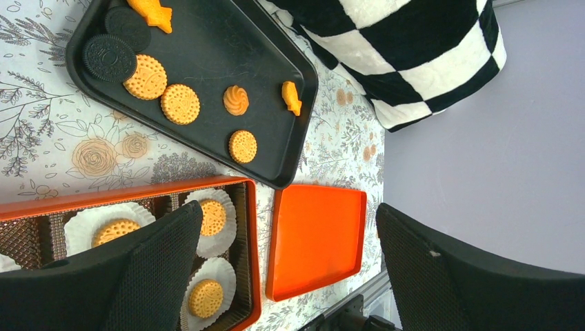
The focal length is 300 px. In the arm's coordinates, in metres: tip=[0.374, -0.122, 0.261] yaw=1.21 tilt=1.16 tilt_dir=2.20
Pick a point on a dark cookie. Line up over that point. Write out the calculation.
Dark cookie: pixel (108, 54)
Spot straight below the gripper: (116, 188)
Offset right in the picture ≈ -0.005 m
Offset up in the picture ≈ 0.130 m
Picture right, in the arm's axes = (cos(yaw), sin(yaw)) = (cos(1.21), sin(1.21)) = (0.353, 0.936)
Picture up, in the arm's axes = (-sin(yaw), cos(yaw)) = (-0.936, 0.353)
Move = offset right · picture right + offset up · picture up = -0.005 · (0.353, 0.936) + 0.130 · (-0.936, 0.353) = (-0.123, 0.041) m
New position = tip + move = (0.374, -0.122) + (-0.123, 0.041) = (0.251, -0.081) m
Length of the move = √((-0.123)² + 0.041²) = 0.130 m
Lined up before moving (within 0.02 m)? 0.130 ≥ 0.02, so no
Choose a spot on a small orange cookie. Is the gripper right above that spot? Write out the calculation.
Small orange cookie: pixel (179, 100)
Spot straight below the gripper: (116, 188)
Offset right in the picture ≈ 0.074 m
Offset up in the picture ≈ 0.102 m
Picture right, in the arm's axes = (cos(yaw), sin(yaw)) = (cos(1.21), sin(1.21)) = (0.353, 0.936)
Picture up, in the arm's axes = (-sin(yaw), cos(yaw)) = (-0.936, 0.353)
Move = offset right · picture right + offset up · picture up = 0.074 · (0.353, 0.936) + 0.102 · (-0.936, 0.353) = (-0.069, 0.105) m
New position = tip + move = (0.374, -0.122) + (-0.069, 0.105) = (0.305, -0.017) m
Length of the move = √((-0.069)² + 0.105²) = 0.126 m
Lined up (within 0.02 m)? 0.126 ≥ 0.02, so no
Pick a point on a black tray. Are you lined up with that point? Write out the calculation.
Black tray: pixel (226, 48)
Spot straight below the gripper: (116, 188)
Offset right in the picture ≈ 0.150 m
Offset up in the picture ≈ 0.190 m
Picture right, in the arm's axes = (cos(yaw), sin(yaw)) = (cos(1.21), sin(1.21)) = (0.353, 0.936)
Picture up, in the arm's axes = (-sin(yaw), cos(yaw)) = (-0.936, 0.353)
Move = offset right · picture right + offset up · picture up = 0.150 · (0.353, 0.936) + 0.190 · (-0.936, 0.353) = (-0.125, 0.207) m
New position = tip + move = (0.374, -0.122) + (-0.125, 0.207) = (0.249, 0.085) m
Length of the move = √((-0.125)² + 0.207²) = 0.242 m
Lined up (within 0.02 m)? 0.242 ≥ 0.02, so no
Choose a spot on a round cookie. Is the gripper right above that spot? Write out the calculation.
Round cookie: pixel (145, 85)
Spot straight below the gripper: (116, 188)
Offset right in the picture ≈ 0.033 m
Offset up in the picture ≈ 0.110 m
Picture right, in the arm's axes = (cos(yaw), sin(yaw)) = (cos(1.21), sin(1.21)) = (0.353, 0.936)
Picture up, in the arm's axes = (-sin(yaw), cos(yaw)) = (-0.936, 0.353)
Move = offset right · picture right + offset up · picture up = 0.033 · (0.353, 0.936) + 0.110 · (-0.936, 0.353) = (-0.091, 0.070) m
New position = tip + move = (0.374, -0.122) + (-0.091, 0.070) = (0.283, -0.052) m
Length of the move = √((-0.091)² + 0.070²) = 0.115 m
Lined up (within 0.02 m)? 0.115 ≥ 0.02, so no
